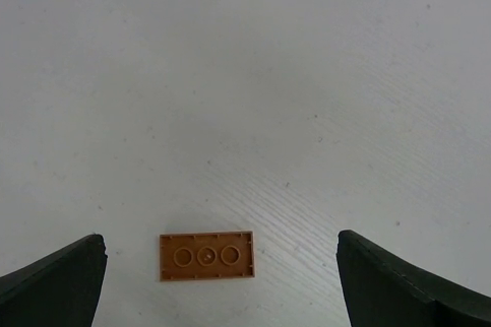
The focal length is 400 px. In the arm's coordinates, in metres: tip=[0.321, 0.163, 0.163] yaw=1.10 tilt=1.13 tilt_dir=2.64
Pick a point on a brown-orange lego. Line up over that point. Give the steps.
Brown-orange lego: at (202, 255)
Spot straight below the gripper: (214, 266)
Error right in the image ≈ -0.008 m
Error up in the image ≈ 0.007 m
Image right, in the arm's axes = (cos(yaw), sin(yaw)) = (cos(1.10), sin(1.10)) = (0.454, 0.891)
Image up, in the arm's axes = (-sin(yaw), cos(yaw)) = (-0.891, 0.454)
Move = error right * image right + error up * image up = -0.008 * (0.454, 0.891) + 0.007 * (-0.891, 0.454) = (-0.010, -0.004) m
Target = tip + move = (0.321, 0.163) + (-0.010, -0.004) = (0.311, 0.159) m
Length of the move = sqrt((-0.010)^2 + (-0.004)^2) = 0.011 m
Lined up already (within 0.02 m)? 0.011 < 0.02, so yes
